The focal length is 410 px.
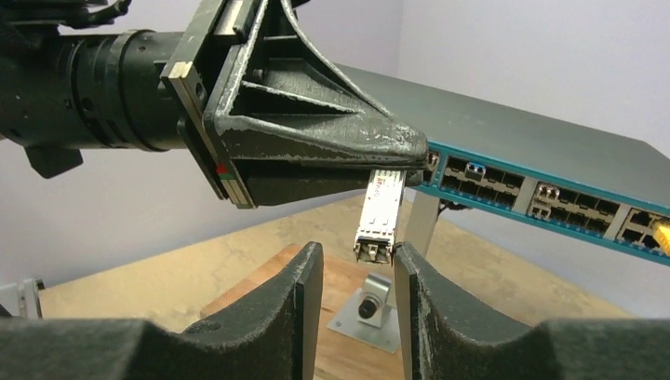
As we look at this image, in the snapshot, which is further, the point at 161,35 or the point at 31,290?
the point at 31,290

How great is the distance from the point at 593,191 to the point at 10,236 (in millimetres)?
735

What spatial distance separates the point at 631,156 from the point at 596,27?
0.31 m

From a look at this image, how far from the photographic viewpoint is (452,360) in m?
0.07

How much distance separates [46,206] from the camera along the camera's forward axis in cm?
62.0

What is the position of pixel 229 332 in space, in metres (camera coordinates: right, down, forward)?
(-0.019, 0.026, 0.073)

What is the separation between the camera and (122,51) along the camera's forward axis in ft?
0.62

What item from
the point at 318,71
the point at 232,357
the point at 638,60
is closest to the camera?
the point at 232,357

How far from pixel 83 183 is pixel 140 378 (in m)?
0.70

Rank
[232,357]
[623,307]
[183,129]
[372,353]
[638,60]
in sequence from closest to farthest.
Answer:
1. [232,357]
2. [183,129]
3. [372,353]
4. [638,60]
5. [623,307]

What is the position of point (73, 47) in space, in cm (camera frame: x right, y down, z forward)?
(-12.0, -6.6, 19.6)

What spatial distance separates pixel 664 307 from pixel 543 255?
0.630 ft

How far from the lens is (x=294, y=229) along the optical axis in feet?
2.67

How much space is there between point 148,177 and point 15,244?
0.664ft

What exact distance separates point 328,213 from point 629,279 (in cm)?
56.2

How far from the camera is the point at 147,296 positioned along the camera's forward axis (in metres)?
0.62

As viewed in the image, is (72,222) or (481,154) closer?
(481,154)

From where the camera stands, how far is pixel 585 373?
3.4 centimetres

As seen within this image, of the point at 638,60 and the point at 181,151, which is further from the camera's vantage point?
the point at 181,151

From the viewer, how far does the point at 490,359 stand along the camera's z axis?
49 millimetres

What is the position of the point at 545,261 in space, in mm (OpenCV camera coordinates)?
(384, 129, 703)

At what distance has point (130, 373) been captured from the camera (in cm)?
3.6

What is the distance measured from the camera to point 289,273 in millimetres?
117
